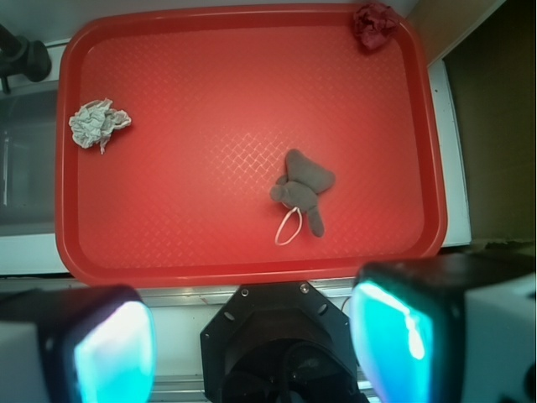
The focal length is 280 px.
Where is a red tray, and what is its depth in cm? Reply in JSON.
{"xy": [244, 253], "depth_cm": 29.5}
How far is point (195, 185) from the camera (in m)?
0.30
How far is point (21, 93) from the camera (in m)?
0.32
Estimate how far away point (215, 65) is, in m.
0.31
